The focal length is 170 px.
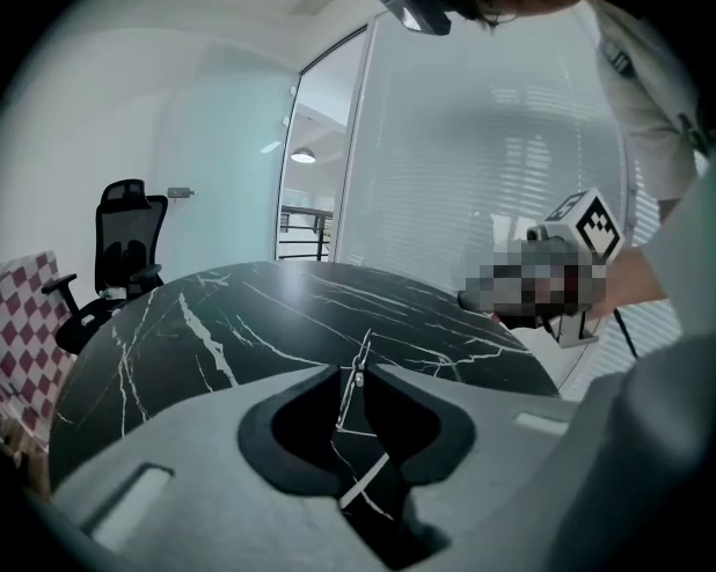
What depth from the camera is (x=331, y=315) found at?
1.015ft

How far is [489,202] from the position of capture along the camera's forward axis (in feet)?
1.453

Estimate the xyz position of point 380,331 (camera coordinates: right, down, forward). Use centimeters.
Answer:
(3.8, 7.7, 28.7)

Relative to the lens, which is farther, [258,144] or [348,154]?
[258,144]

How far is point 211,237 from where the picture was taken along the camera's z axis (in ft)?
3.668

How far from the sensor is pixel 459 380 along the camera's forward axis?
198mm

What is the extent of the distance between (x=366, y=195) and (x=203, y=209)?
4.076 feet

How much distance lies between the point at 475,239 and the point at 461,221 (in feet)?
0.243

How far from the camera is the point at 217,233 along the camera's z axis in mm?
1140

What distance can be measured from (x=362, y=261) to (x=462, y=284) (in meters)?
0.452

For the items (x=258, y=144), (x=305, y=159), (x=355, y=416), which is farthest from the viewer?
(x=305, y=159)

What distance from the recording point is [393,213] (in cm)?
67.9

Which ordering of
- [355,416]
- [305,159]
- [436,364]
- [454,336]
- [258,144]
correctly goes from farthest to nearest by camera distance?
1. [305,159]
2. [258,144]
3. [454,336]
4. [436,364]
5. [355,416]

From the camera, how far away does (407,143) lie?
22.62 inches

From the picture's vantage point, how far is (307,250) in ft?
7.416

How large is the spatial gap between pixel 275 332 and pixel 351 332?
11.6 centimetres

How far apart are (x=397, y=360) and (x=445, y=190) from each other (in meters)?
0.587

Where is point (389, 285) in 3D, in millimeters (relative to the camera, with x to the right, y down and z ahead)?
(95, -2, 515)

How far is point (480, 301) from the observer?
0.541 feet

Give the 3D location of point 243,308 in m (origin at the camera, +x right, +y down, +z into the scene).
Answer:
(-0.202, 0.041, 0.277)

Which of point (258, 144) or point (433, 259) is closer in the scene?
point (433, 259)

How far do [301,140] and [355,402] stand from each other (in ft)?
11.968

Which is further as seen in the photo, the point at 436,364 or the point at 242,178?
the point at 242,178
